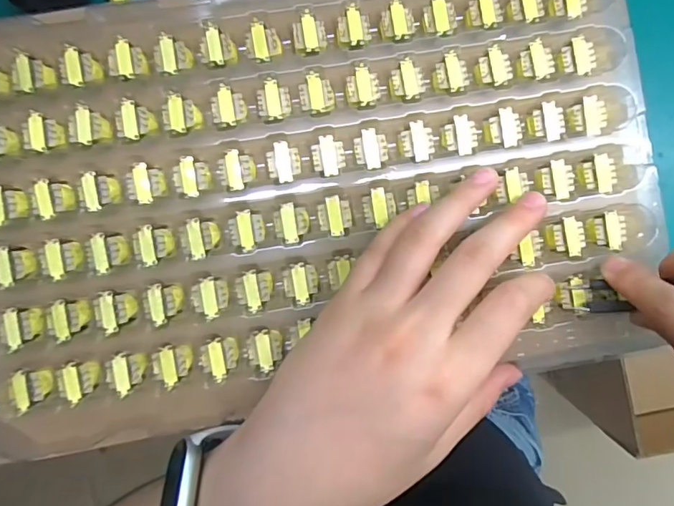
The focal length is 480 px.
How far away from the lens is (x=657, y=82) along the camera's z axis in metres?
0.364

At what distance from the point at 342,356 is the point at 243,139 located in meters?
0.115

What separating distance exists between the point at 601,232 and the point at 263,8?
0.204 metres

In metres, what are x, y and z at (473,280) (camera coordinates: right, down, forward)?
(0.057, 0.011, 0.202)

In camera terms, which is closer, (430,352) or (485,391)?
(430,352)

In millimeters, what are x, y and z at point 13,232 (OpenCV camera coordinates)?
(-153, -11, 240)

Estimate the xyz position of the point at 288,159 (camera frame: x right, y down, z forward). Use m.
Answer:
(-0.024, -0.047, 0.239)

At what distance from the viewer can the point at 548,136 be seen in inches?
9.35

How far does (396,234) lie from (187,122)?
11.6 cm

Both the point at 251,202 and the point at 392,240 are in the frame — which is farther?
the point at 251,202

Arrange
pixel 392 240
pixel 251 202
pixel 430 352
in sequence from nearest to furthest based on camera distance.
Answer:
pixel 430 352 → pixel 392 240 → pixel 251 202

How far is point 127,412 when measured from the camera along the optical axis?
0.830 ft

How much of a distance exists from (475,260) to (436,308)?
27 mm

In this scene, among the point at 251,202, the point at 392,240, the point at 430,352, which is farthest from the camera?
the point at 251,202

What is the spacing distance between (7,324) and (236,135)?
0.139 metres

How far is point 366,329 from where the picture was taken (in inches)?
8.17

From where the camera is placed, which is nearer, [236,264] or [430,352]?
[430,352]

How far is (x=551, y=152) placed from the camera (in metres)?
0.232

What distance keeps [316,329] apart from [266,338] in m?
0.034

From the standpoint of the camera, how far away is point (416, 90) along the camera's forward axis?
0.235 meters

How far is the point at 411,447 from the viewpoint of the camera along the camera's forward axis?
0.198 m

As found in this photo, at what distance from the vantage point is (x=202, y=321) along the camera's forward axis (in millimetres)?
248

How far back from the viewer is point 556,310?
24.6 centimetres
